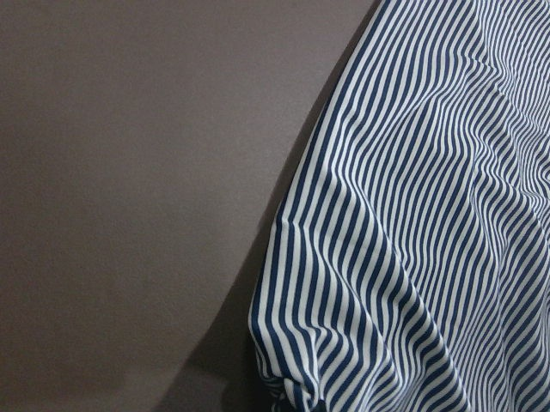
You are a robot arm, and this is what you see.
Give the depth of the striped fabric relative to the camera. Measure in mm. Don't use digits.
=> two hundred twenty-seven millimetres
